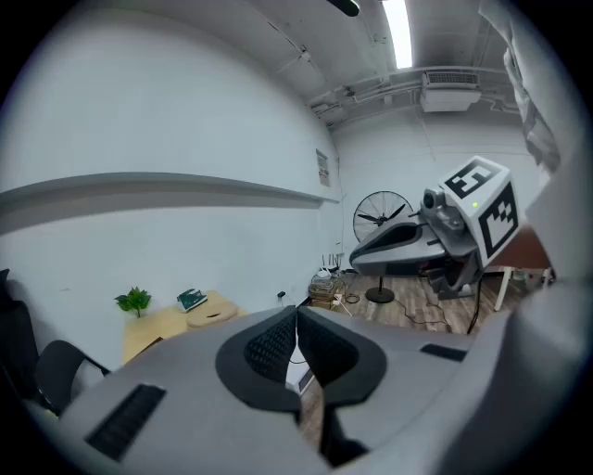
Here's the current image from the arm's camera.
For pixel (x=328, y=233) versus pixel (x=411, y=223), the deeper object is pixel (x=328, y=233).
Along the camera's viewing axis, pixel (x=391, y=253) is 137 millimetres out.
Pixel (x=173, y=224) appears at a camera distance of 711 millimetres.
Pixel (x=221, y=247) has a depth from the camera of 985 millimetres.
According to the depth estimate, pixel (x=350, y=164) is 2568 millimetres from the camera.
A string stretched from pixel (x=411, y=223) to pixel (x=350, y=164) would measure 2992 millimetres.
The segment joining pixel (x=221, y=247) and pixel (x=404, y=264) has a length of 1096 millimetres.
